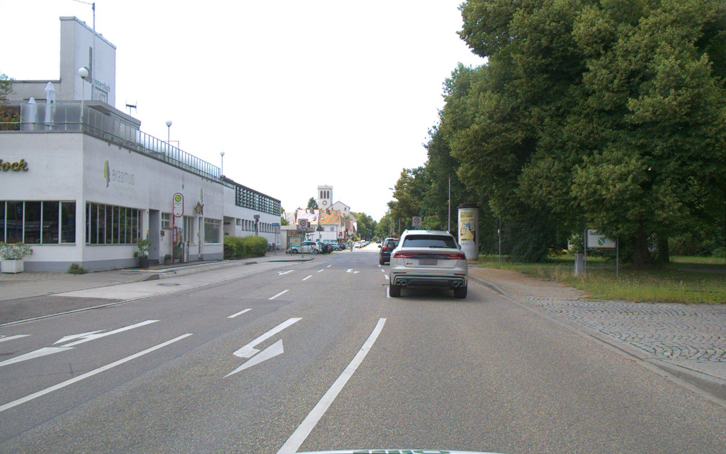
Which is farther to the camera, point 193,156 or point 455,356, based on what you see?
point 193,156

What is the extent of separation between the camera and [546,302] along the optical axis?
14702 millimetres

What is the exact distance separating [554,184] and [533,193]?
98cm

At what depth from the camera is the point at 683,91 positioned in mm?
17716

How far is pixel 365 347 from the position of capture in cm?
808

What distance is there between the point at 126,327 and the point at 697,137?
54.4 feet

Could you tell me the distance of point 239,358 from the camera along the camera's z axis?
7456 mm

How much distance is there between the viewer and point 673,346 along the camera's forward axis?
27.9ft

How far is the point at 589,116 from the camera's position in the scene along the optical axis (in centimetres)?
2163

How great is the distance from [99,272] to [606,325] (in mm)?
18436

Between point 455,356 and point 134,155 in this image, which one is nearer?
point 455,356

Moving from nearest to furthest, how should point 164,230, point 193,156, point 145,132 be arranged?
point 145,132 → point 164,230 → point 193,156

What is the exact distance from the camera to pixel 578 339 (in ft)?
30.2

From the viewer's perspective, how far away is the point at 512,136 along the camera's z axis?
22.6 metres

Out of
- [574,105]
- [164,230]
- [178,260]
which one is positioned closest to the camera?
[574,105]

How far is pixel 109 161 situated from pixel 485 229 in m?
32.9

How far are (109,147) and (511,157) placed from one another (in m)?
15.9

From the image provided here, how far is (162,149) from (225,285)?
12659 mm

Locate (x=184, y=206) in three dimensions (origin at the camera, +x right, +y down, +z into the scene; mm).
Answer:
(-10240, -867, 33894)

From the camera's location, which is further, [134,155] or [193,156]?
[193,156]

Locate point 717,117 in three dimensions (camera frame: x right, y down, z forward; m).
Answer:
(10.24, -2.96, 17.91)

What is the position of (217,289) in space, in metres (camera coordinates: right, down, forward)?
(-4.79, 1.99, 19.32)

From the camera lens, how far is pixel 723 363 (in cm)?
723
